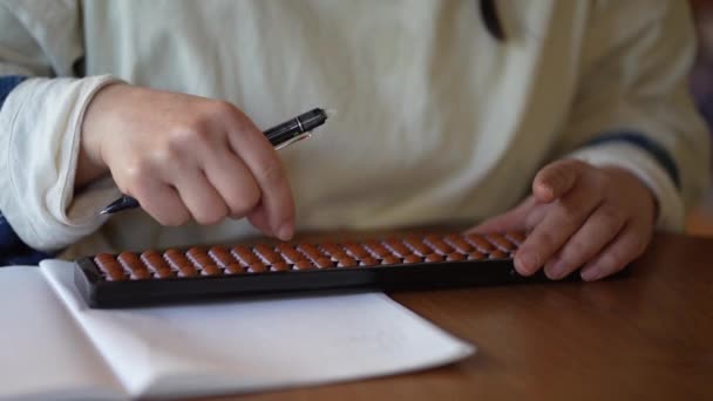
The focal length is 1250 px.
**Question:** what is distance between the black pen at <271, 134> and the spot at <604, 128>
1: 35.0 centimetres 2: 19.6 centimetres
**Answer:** 1

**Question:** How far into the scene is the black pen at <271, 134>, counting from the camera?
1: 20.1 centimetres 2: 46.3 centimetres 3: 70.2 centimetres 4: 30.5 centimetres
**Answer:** 3

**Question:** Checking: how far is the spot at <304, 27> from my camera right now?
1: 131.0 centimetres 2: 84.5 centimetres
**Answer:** 2

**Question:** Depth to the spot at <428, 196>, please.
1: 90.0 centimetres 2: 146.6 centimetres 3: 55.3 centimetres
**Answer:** 1

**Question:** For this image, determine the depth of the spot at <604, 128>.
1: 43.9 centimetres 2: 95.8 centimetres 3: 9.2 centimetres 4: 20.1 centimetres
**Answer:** 2

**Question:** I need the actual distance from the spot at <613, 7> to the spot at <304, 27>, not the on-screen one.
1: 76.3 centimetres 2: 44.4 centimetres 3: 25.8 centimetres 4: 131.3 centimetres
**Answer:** 3

